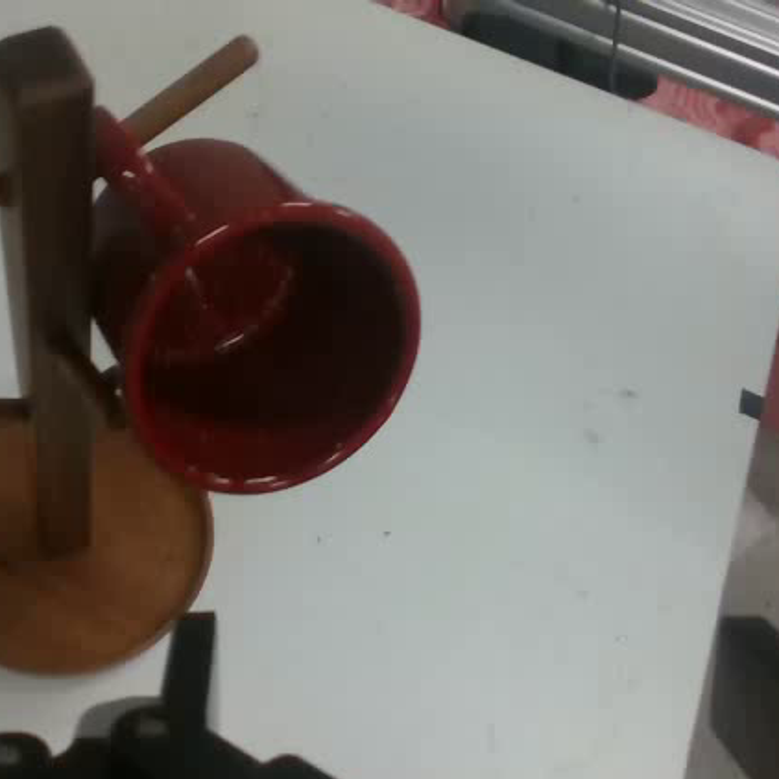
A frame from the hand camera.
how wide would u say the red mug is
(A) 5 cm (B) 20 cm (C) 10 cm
(C) 10 cm
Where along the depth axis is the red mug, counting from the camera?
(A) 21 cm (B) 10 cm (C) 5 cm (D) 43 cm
(D) 43 cm
